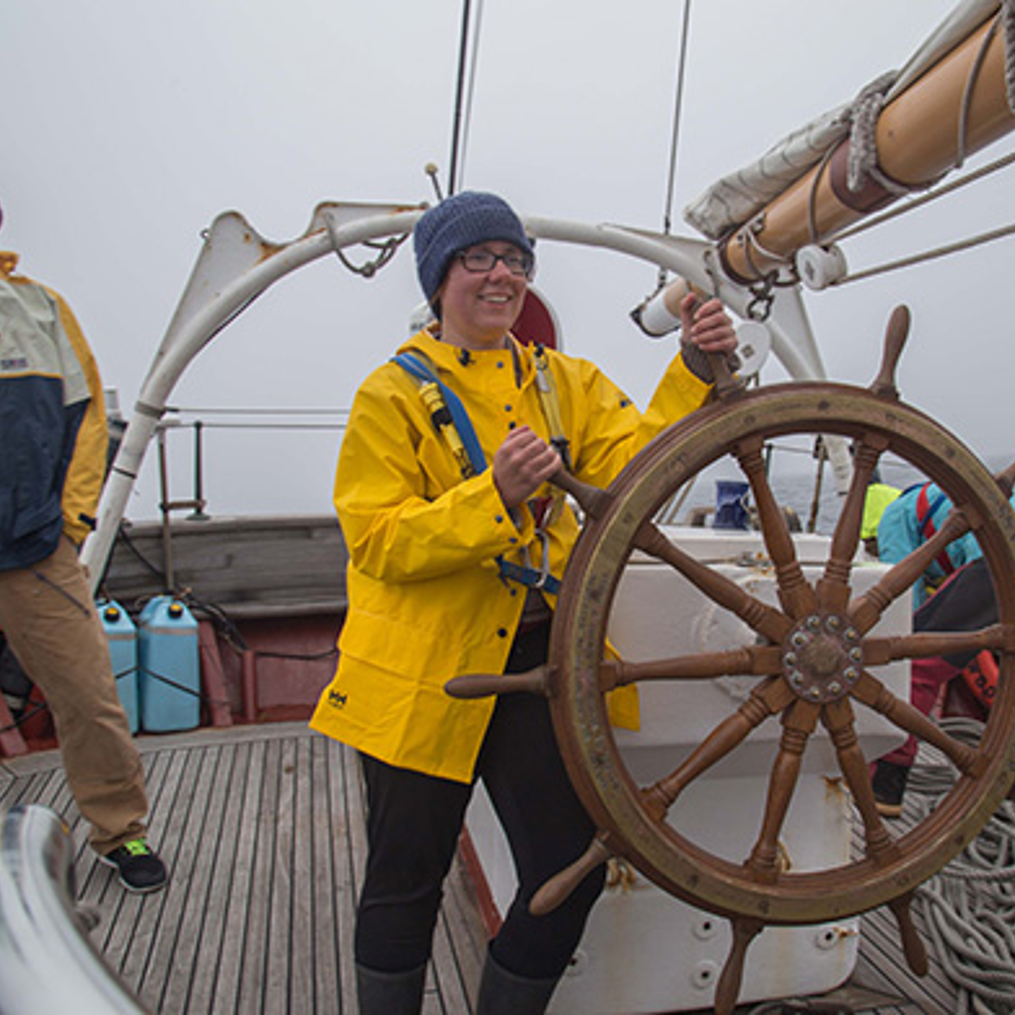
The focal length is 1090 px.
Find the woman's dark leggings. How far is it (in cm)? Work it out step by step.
Position in the image: (436, 832)
Opposite edges: (400, 972), (547, 627)
Size in the image = √((547 − 400)² + (972 − 627)²) = 375 px
Physical size ≈ 57.6 cm
Depth = focal length × physical size ÷ size in the image = 1090 × 57.6 ÷ 375 = 167.4 cm
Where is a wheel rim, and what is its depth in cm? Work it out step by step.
Position in the image: (591, 627)
Opposite edges: (731, 917), (850, 389)
Size in the image = √((850 − 731)² + (917 − 389)²) = 541 px
Physical size ≈ 80.5 cm
Depth = focal length × physical size ÷ size in the image = 1090 × 80.5 ÷ 541 = 162.2 cm
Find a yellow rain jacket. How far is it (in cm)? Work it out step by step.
Position in the image: (457, 539)
Opposite edges: (358, 747), (550, 353)
Size in the image = √((550 − 358)² + (747 − 353)²) = 438 px
Physical size ≈ 66.2 cm
Depth = focal length × physical size ÷ size in the image = 1090 × 66.2 ÷ 438 = 164.7 cm
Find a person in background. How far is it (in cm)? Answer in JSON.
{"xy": [980, 612], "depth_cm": 285.7}
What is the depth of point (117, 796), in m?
2.506
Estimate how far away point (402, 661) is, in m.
1.628
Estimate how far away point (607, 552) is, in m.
1.558
